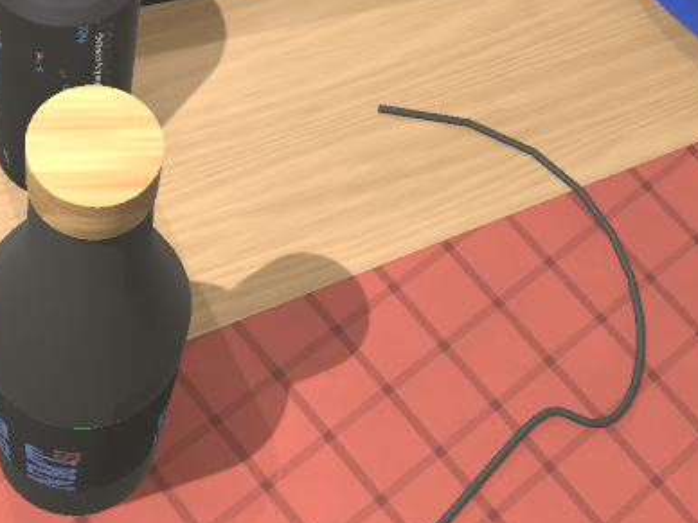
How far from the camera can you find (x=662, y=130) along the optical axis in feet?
1.96

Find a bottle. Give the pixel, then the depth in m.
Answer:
[83,308], 0.324 m

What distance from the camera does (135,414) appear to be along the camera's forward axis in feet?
1.24

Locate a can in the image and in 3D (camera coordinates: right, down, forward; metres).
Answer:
(56, 8), at (-0.092, -0.080, 0.405)

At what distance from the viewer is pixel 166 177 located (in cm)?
53.8

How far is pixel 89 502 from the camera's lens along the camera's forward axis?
460 millimetres

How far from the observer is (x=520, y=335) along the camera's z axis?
21.38 inches

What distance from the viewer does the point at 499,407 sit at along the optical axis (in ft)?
1.73
